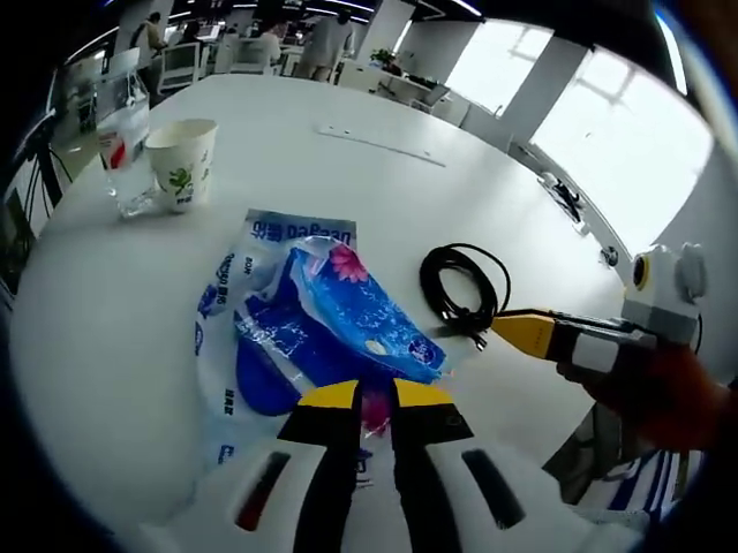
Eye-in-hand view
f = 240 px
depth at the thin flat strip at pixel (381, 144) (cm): 43.5
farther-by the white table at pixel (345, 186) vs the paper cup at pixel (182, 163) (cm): 16.1
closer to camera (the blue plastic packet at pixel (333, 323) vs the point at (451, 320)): blue plastic packet at pixel (333, 323)
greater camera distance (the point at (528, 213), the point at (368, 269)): point at (528, 213)
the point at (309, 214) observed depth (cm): 24.6
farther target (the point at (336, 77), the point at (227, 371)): point at (336, 77)
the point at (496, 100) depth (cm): 248.7
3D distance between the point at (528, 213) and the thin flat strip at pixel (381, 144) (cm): 44.0
